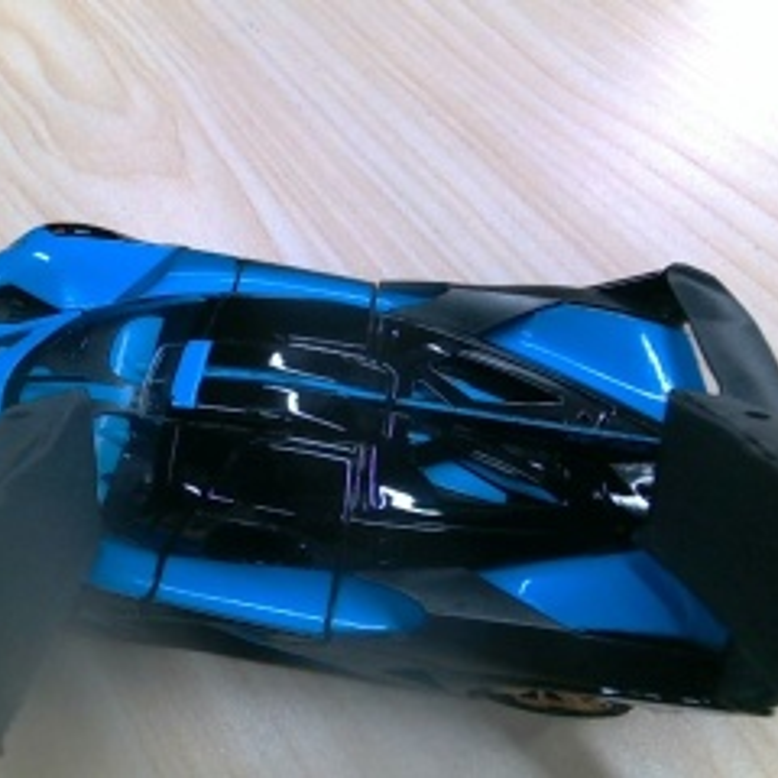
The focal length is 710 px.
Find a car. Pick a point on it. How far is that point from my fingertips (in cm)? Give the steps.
Where the fingertips would meet: at (366, 429), depth ≈ 11.2 cm
Car: at (374, 445), depth ≈ 9.8 cm
Ahead = object depth - fingertip depth = 9.8 - 11.2 = -1.4 cm
Right of the fingertips ≈ 0.0 cm
Down from the fingertips ≈ 0.1 cm
Total distance = √(ahead² + right² + down²) = √((-1.4)² + 0.0² + 0.1²) = 1.4 cm
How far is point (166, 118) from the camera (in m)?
0.186
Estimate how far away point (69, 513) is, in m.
0.081
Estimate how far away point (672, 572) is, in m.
0.083
